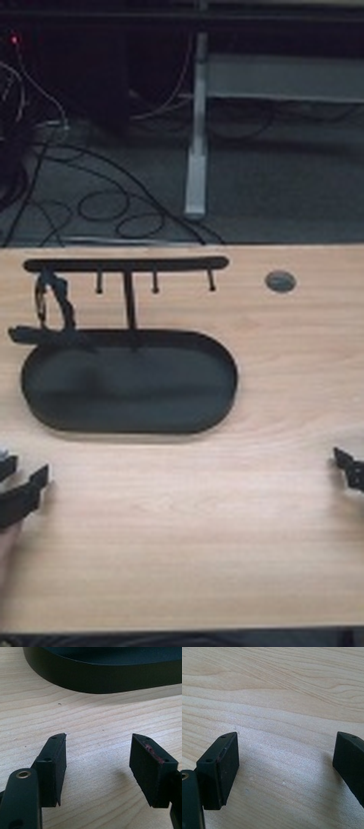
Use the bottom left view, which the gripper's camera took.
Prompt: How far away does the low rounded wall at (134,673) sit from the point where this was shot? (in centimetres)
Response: ~14.0 cm

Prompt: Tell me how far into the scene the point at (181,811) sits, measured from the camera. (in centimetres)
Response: ~6.6 cm

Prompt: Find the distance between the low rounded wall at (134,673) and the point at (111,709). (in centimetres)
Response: ~3.5 cm

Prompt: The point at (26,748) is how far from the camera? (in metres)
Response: ~0.114 m

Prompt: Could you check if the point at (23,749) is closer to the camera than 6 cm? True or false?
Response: false

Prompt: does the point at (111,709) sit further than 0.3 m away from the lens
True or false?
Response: false

